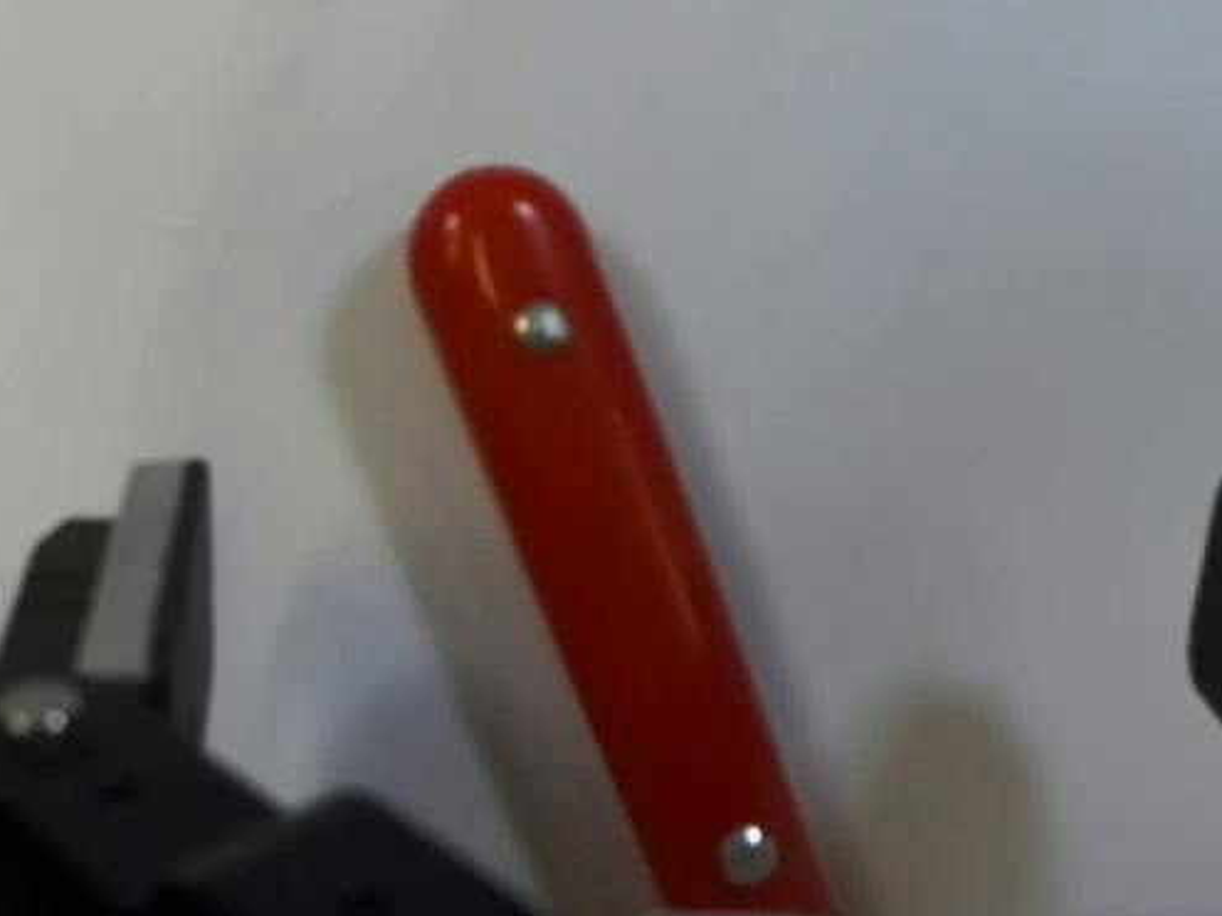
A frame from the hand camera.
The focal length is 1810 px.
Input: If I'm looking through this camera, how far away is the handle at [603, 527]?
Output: About 16.7cm.
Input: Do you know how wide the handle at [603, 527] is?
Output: Just about 1.6cm.
